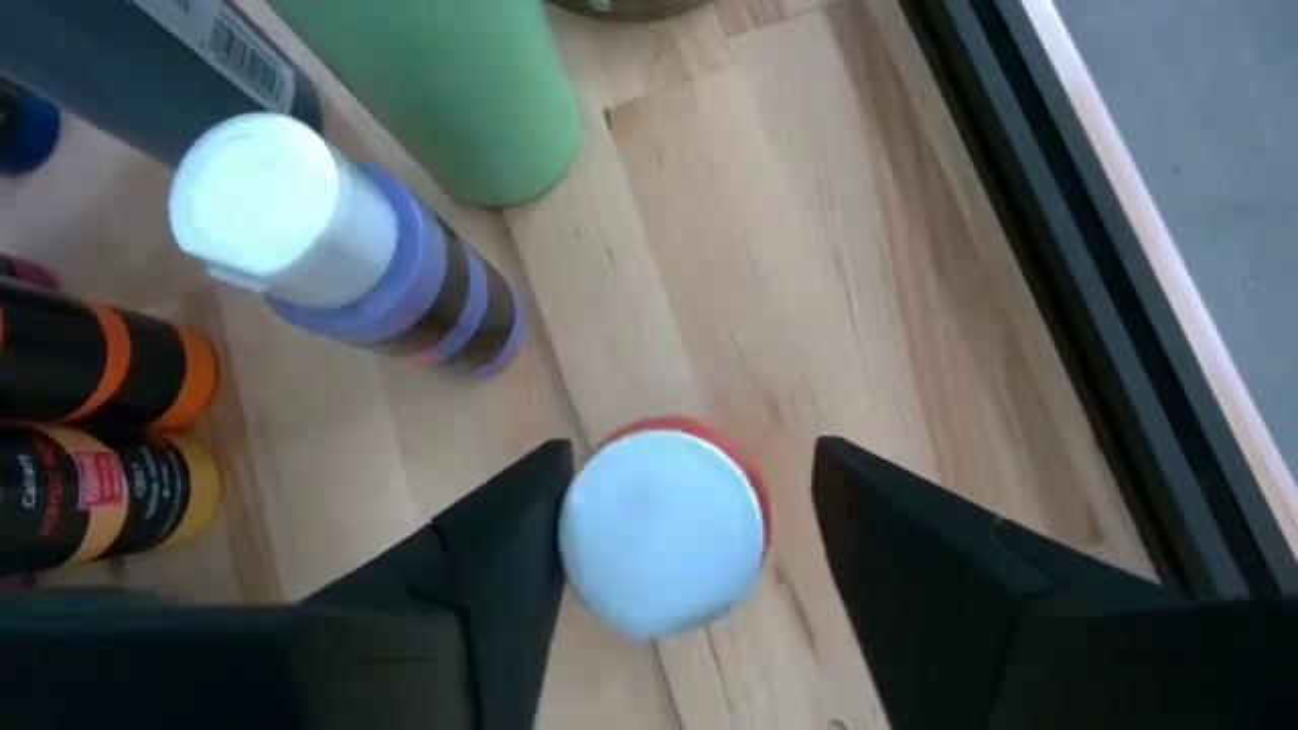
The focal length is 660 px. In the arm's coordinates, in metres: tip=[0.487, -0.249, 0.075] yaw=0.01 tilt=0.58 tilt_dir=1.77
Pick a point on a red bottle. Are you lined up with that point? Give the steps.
Red bottle: at (664, 538)
Going straight down, the gripper lands at: (709, 471)
Offset right in the image: about -0.005 m
Offset up in the image: about -0.010 m
Image right, in the arm's axes = (cos(yaw), sin(yaw)) = (cos(0.01), sin(0.01)) = (1.000, 0.010)
Image up, in the arm's axes = (-sin(yaw), cos(yaw)) = (-0.010, 1.000)
Move = offset right * image right + offset up * image up = -0.005 * (1.000, 0.010) + (-0.010) * (-0.010, 1.000) = (-0.005, -0.010) m
New position = tip + move = (0.487, -0.249) + (-0.005, -0.010) = (0.482, -0.259) m
Length of the move = sqrt((-0.005)^2 + (-0.010)^2) = 0.011 m
Lined up (within 0.02 m)? 0.011 < 0.02, so yes
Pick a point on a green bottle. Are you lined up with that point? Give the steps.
Green bottle: at (439, 82)
Going straight down, the gripper lands at: (709, 471)
Offset right in the image: about -0.054 m
Offset up in the image: about 0.079 m
Image right, in the arm's axes = (cos(yaw), sin(yaw)) = (cos(0.01), sin(0.01)) = (1.000, 0.010)
Image up, in the arm's axes = (-sin(yaw), cos(yaw)) = (-0.010, 1.000)
Move = offset right * image right + offset up * image up = -0.054 * (1.000, 0.010) + 0.079 * (-0.010, 1.000) = (-0.055, 0.078) m
New position = tip + move = (0.487, -0.249) + (-0.055, 0.078) = (0.432, -0.171) m
Length of the move = sqrt((-0.055)^2 + 0.078^2) = 0.095 m
Lined up (within 0.02 m)? 0.095 >= 0.02, so no
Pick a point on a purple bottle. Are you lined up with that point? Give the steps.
Purple bottle: at (386, 274)
Going straight down, the gripper lands at: (709, 471)
Offset right in the image: about -0.057 m
Offset up in the image: about 0.034 m
Image right, in the arm's axes = (cos(yaw), sin(yaw)) = (cos(0.01), sin(0.01)) = (1.000, 0.010)
Image up, in the arm's axes = (-sin(yaw), cos(yaw)) = (-0.010, 1.000)
Move = offset right * image right + offset up * image up = -0.057 * (1.000, 0.010) + 0.034 * (-0.010, 1.000) = (-0.057, 0.033) m
New position = tip + move = (0.487, -0.249) + (-0.057, 0.033) = (0.430, -0.216) m
Length of the move = sqrt((-0.057)^2 + 0.033^2) = 0.066 m
Lined up (within 0.02 m)? 0.066 >= 0.02, so no
